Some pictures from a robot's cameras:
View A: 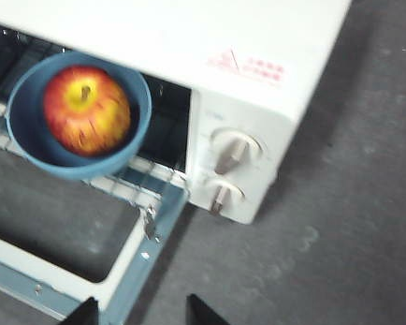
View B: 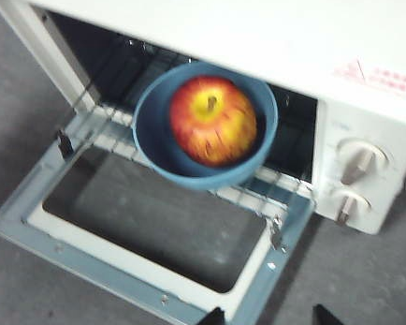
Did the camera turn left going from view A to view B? yes
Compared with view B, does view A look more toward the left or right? right
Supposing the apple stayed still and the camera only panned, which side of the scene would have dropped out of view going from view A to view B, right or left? right
